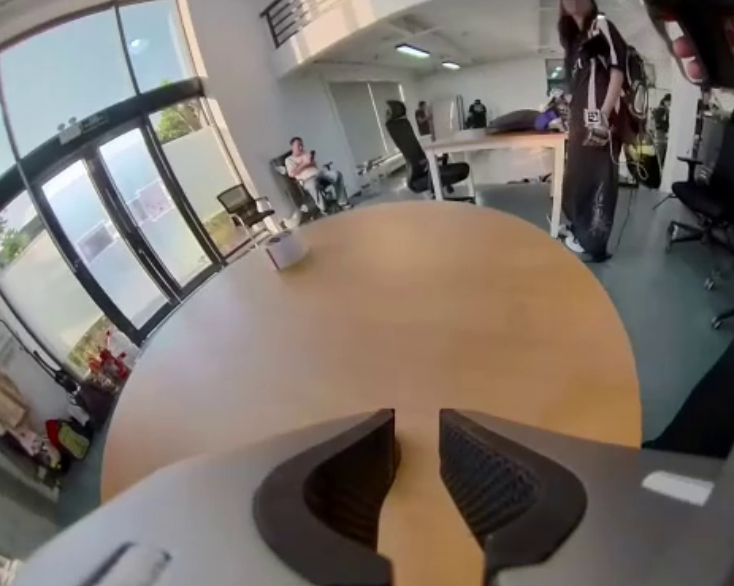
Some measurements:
Figure out whether point (481, 136) or point (503, 333) is nearer the camera.
=> point (503, 333)
Measure how far point (481, 136) and point (535, 292) are from each other. [m] Number only.
=> 1.75
Depth estimate for point (496, 152), please. [m] Number only.
=> 3.76
Let me know the depth of point (535, 292). [m] Number only.
=> 0.27
Estimate how far from the lens point (292, 157) is. [m] Number only.
=> 3.42
